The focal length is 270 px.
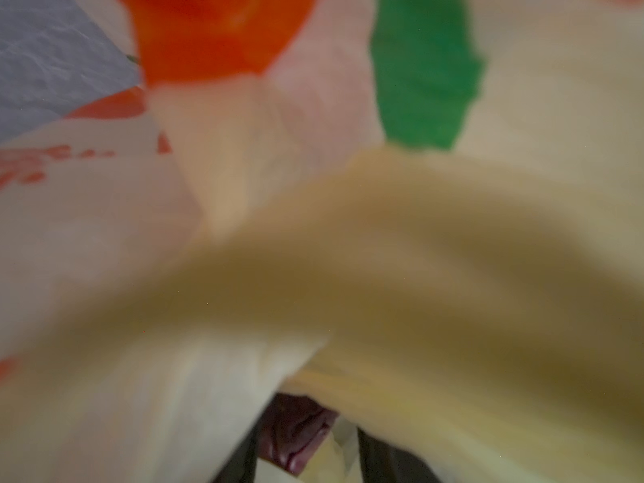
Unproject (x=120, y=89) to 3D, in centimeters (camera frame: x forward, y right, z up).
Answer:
(13.1, -10.2, 7.2)

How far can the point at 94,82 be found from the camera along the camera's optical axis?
0.421 feet

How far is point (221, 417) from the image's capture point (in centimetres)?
8.6

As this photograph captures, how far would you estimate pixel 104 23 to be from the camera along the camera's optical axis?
0.424ft

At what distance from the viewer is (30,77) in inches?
4.72

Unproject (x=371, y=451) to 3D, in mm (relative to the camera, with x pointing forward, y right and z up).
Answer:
(73, 13, -52)

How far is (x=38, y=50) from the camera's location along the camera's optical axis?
0.396 ft

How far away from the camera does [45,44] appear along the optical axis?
122 millimetres

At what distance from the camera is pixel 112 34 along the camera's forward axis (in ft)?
0.43

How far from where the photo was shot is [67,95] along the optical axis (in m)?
0.12

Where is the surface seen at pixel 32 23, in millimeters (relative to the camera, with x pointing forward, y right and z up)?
(120, -136, 96)

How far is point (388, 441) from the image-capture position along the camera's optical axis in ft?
0.22
